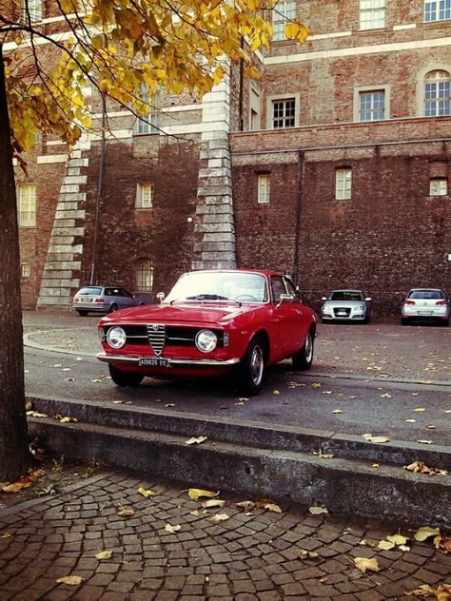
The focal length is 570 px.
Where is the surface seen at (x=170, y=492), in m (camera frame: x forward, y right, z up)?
(4.46, -0.43, -1.51)

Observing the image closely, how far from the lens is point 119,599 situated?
294 centimetres

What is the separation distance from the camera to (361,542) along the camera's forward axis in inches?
141

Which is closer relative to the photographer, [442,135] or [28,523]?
[28,523]

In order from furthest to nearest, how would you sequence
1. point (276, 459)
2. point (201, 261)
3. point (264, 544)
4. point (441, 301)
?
1. point (201, 261)
2. point (441, 301)
3. point (276, 459)
4. point (264, 544)

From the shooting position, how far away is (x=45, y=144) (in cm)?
3228

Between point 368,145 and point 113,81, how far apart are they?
71.9 feet

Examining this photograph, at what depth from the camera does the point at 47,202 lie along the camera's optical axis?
3203 cm

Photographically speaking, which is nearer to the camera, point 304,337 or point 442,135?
point 304,337

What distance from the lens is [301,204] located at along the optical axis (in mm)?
27484

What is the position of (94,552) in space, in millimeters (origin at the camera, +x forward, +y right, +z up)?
(3461, -798, -1535)

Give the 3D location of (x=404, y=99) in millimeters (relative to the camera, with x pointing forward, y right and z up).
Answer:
(31062, 9819, 11017)

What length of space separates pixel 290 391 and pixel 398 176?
21.1m

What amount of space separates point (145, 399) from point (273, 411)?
155cm

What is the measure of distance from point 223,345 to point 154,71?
3.45 metres

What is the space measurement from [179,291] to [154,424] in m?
3.12

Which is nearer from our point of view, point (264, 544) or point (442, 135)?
point (264, 544)

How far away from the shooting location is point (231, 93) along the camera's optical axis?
29.0 meters

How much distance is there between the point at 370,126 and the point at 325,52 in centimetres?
824

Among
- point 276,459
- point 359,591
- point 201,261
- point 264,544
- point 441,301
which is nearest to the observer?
point 359,591

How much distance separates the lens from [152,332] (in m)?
6.59

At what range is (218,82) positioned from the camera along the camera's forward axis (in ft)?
25.2

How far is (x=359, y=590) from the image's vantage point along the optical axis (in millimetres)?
3027
